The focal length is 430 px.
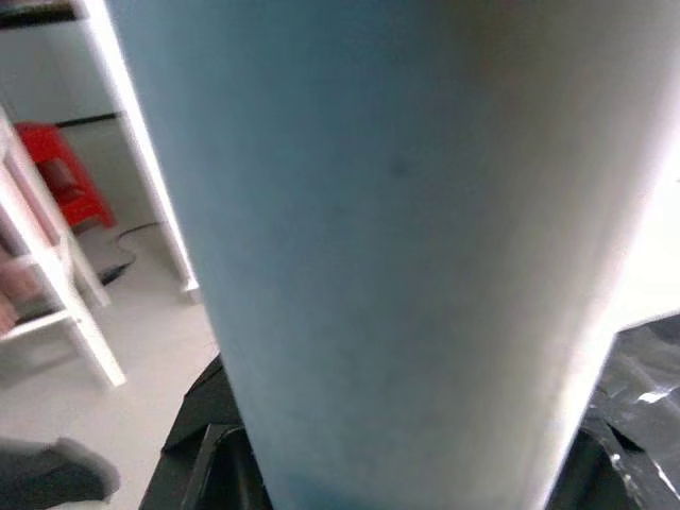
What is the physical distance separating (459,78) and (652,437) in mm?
221

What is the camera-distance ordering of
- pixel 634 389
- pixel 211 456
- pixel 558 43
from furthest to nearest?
1. pixel 634 389
2. pixel 211 456
3. pixel 558 43

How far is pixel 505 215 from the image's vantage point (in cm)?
3.8

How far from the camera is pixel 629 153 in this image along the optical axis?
0.036 m

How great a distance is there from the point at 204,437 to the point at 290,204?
44 millimetres

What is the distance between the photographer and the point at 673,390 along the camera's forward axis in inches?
8.00

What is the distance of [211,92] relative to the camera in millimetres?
34

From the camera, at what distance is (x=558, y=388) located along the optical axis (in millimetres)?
50

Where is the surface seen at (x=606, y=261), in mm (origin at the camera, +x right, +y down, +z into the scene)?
(25, 1, 40)

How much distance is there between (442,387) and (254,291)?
24mm

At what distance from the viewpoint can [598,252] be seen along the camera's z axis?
0.129ft

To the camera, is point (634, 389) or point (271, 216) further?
point (634, 389)

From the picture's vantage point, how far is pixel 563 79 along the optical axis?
0.108 ft

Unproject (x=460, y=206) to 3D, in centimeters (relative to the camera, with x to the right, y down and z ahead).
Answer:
(1.0, -0.4, 3.7)

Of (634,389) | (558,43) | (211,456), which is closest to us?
(558,43)

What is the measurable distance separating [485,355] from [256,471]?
0.041 metres

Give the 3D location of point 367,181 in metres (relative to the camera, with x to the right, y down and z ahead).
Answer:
(0.002, -0.006, 0.036)

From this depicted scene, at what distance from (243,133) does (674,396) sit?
0.807 ft

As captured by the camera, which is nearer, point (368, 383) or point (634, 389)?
point (368, 383)

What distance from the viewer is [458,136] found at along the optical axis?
0.113 ft

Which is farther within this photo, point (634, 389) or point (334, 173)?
point (634, 389)

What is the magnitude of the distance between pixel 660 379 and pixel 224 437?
9.01 inches

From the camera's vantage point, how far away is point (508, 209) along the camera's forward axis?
0.123 ft
